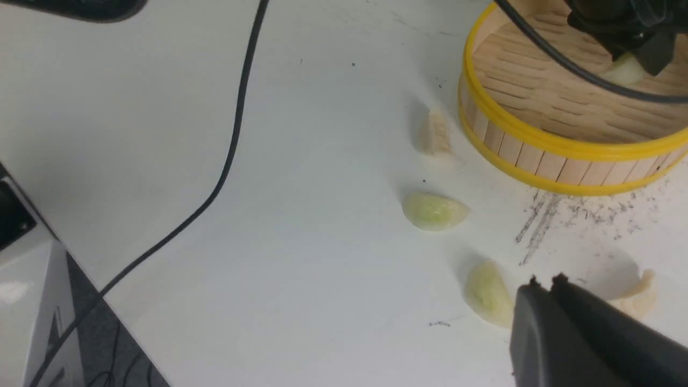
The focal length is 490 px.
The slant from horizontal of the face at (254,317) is 0°.
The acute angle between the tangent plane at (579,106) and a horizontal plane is 2°.
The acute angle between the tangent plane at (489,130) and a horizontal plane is 90°.
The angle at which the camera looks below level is 56°.
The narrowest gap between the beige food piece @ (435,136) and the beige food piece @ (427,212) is 6.1 cm.
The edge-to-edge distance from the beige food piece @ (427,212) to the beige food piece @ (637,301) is 12.9 cm.
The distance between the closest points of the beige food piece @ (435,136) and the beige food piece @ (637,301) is 19.2 cm.
